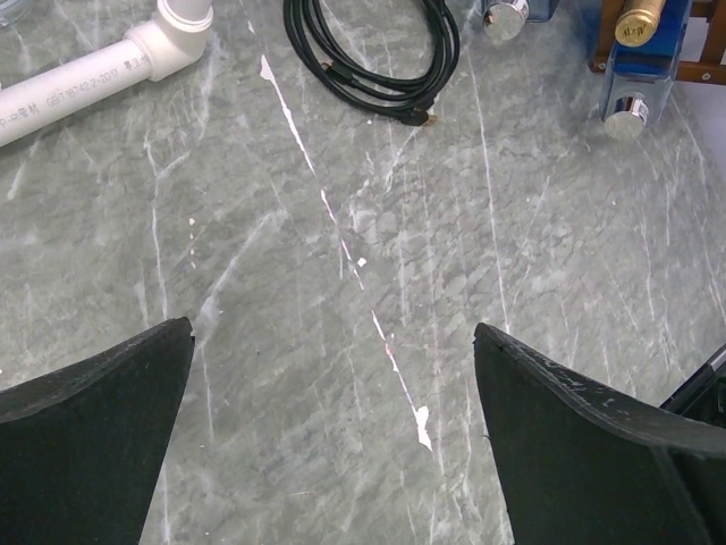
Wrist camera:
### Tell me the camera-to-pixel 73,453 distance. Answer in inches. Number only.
3.4

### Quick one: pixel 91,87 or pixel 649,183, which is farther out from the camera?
pixel 649,183

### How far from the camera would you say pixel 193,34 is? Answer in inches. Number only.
12.0

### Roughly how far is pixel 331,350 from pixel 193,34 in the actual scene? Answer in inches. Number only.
8.9

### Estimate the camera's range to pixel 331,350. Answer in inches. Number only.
13.8

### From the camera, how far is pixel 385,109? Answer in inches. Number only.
16.1

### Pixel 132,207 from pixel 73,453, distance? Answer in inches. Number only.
9.9

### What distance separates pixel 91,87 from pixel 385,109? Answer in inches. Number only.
8.6

